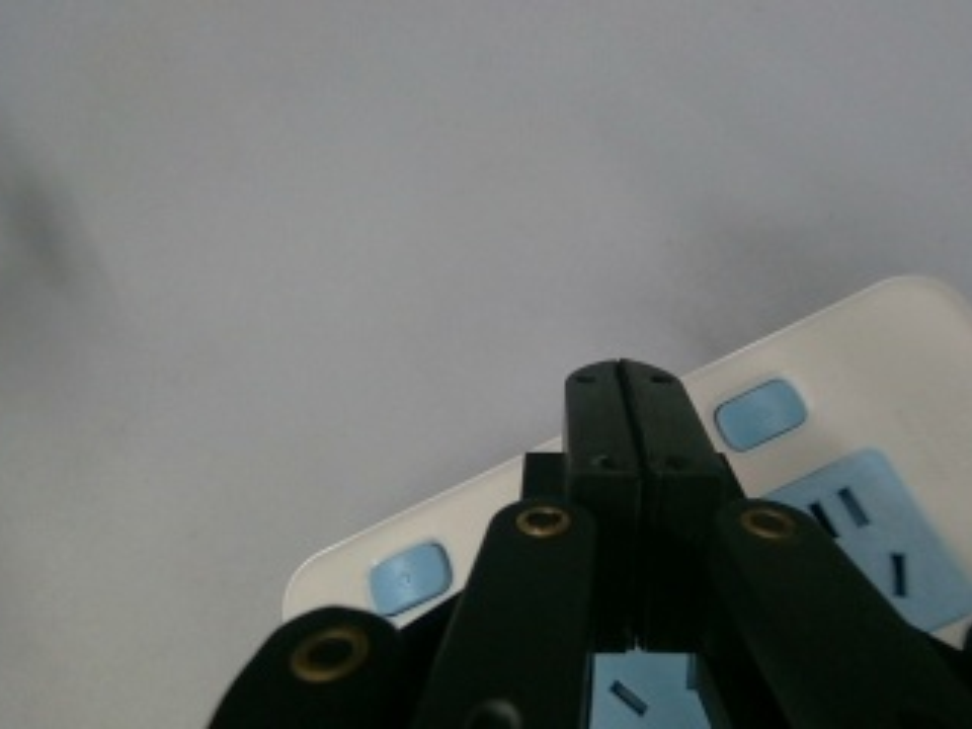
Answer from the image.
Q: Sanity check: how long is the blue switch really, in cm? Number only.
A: 1.8
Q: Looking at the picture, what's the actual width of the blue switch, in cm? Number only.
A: 1.2
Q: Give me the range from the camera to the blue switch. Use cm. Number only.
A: 14.1
